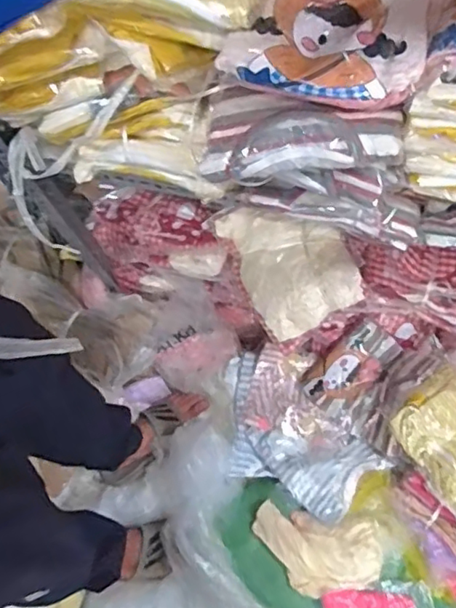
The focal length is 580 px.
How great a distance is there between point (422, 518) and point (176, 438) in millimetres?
559

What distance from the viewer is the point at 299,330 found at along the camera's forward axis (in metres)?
1.167

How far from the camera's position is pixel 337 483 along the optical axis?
1.213 meters

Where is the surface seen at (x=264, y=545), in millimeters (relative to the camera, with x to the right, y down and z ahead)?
(80, 487, 1215)

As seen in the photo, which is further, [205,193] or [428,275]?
[428,275]

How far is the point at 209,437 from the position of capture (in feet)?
4.157

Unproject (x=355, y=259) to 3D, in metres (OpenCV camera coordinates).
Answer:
(0.257, -0.090, 1.137)

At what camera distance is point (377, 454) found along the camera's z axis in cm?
123.5

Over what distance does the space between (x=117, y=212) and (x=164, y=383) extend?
42.8 cm

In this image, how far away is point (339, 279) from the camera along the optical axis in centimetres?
107.6

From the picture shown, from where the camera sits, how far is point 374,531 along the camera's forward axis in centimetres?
114.8

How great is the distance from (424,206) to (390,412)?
567mm

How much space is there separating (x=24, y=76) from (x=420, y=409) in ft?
2.925

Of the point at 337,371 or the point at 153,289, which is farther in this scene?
the point at 153,289

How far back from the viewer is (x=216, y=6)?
54.1 cm

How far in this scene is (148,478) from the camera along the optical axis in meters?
1.371

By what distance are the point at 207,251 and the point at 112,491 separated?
0.594 m

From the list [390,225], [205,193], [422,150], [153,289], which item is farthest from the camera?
[153,289]

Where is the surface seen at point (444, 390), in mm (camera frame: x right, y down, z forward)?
(440, 173, 1147)

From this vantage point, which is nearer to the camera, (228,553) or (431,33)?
(431,33)

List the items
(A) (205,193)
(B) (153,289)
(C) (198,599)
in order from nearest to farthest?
(A) (205,193) < (C) (198,599) < (B) (153,289)

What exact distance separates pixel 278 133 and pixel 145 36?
0.190m

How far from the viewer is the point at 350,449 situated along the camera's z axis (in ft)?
4.102
